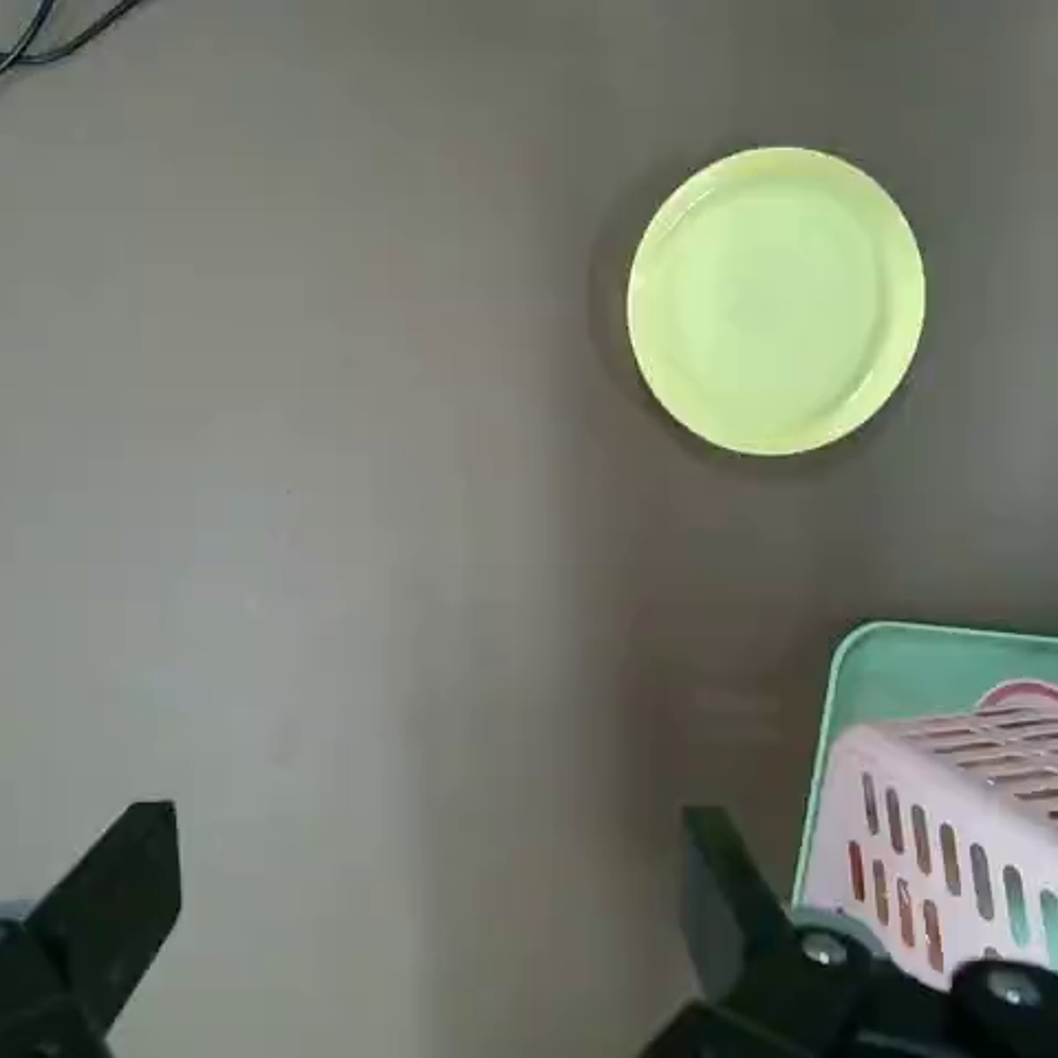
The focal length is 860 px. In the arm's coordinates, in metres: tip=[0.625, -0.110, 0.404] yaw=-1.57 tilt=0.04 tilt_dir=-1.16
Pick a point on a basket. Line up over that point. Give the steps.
Basket: at (1008, 827)
Going straight down, the gripper lands at: (452, 550)
Error right in the image ≈ 0.209 m
Error up in the image ≈ -0.075 m
Image right, in the arm's axes = (cos(yaw), sin(yaw)) = (cos(-1.57), sin(-1.57)) = (0.001, -1.000)
Image up, in the arm's axes = (-sin(yaw), cos(yaw)) = (1.000, 0.001)
Move = error right × image right + error up × image up = 0.209 × (0.001, -1.000) + (-0.075) × (1.000, 0.001) = (-0.075, -0.209) m
Target = tip + move = (0.625, -0.110) + (-0.075, -0.209) = (0.550, -0.319) m
Distance to move = √((-0.075)² + (-0.209)²) = 0.222 m
Lined up before moving (within 0.02 m)? 0.222 ≥ 0.02, so no
